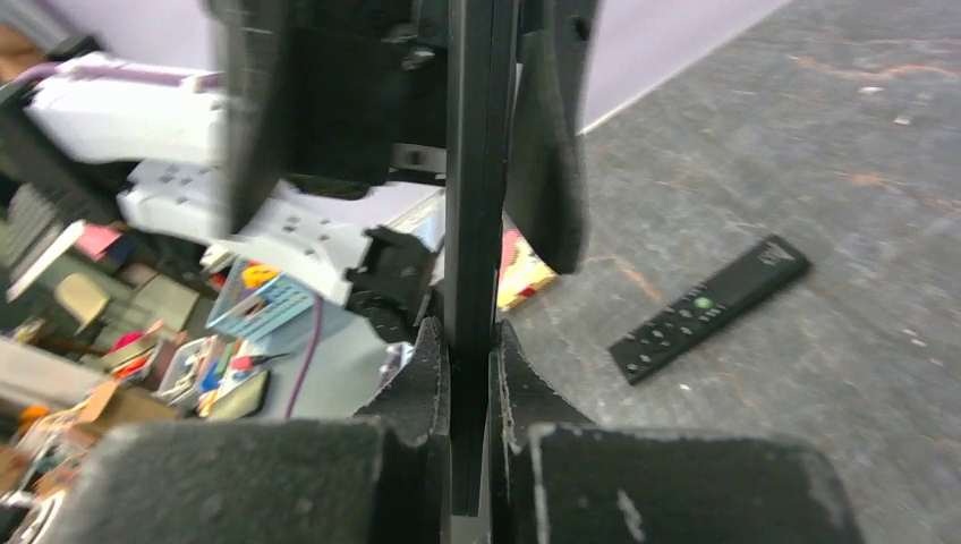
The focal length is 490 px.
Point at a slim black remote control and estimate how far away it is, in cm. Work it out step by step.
Position in the image: (772, 265)
Edge pixels: (618, 365), (796, 248)
Apparent size = √((796 - 618)² + (365 - 248)²) = 213 px
Real size ≈ 14.9 cm
Distance = focal length · real size / apparent size = 490 · 14.9 / 213 = 34.3 cm
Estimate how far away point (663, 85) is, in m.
0.57
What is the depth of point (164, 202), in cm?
36.3
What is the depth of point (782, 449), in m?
0.03
